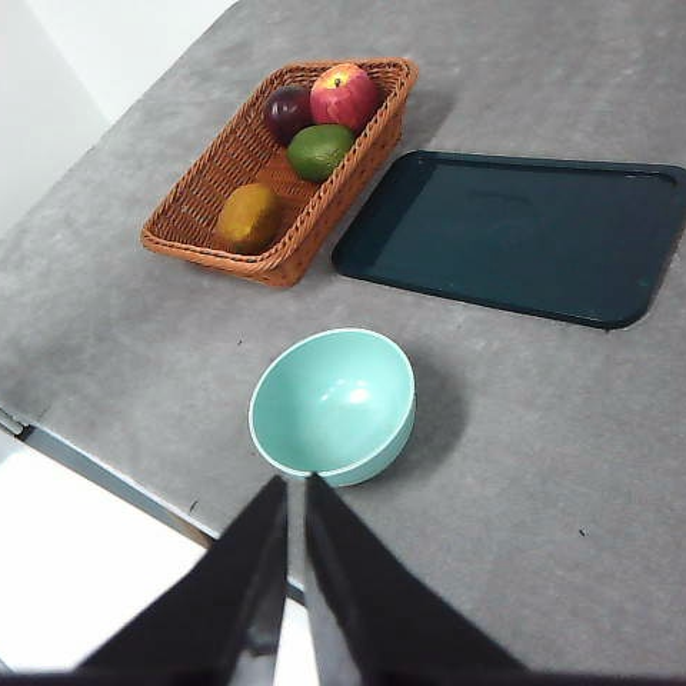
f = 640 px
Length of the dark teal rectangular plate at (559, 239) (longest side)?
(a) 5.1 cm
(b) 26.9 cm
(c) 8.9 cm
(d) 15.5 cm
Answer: b
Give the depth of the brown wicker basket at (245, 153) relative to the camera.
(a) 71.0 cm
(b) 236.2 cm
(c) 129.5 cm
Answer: a
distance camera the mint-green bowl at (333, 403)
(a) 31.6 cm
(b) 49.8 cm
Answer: b
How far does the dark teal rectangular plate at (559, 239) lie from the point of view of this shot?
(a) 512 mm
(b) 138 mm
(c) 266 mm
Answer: a
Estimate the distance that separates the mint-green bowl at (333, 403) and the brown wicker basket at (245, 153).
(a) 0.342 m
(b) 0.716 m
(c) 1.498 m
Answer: a
